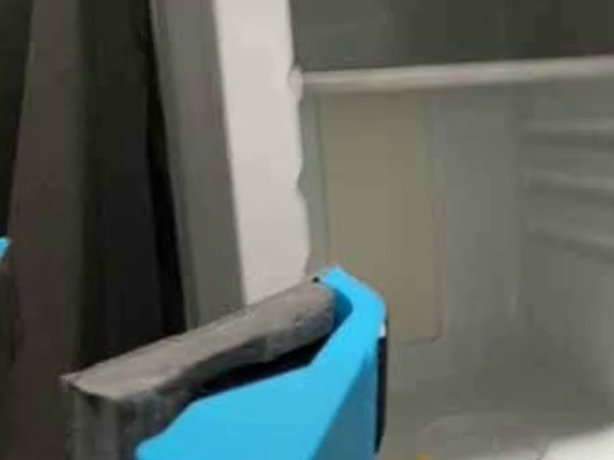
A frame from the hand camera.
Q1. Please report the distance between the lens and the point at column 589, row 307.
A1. 0.403 meters

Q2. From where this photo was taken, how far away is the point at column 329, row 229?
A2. 0.372 meters

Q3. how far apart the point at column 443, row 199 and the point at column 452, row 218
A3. 0.010 meters

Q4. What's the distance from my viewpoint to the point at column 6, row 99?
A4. 0.525 meters

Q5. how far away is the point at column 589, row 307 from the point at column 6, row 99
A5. 0.367 meters

